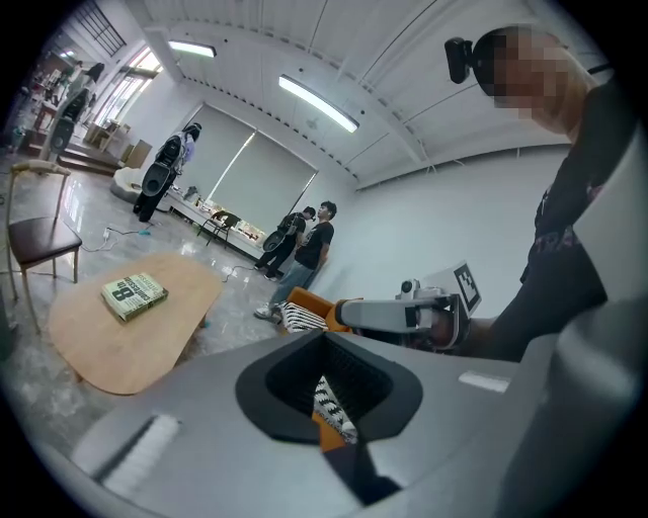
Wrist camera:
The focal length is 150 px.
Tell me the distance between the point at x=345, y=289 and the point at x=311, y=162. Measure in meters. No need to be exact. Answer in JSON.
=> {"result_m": 2.9}
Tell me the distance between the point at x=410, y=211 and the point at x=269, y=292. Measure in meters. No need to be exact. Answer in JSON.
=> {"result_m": 2.5}
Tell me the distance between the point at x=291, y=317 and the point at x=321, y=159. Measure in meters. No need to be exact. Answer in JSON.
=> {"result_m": 3.5}
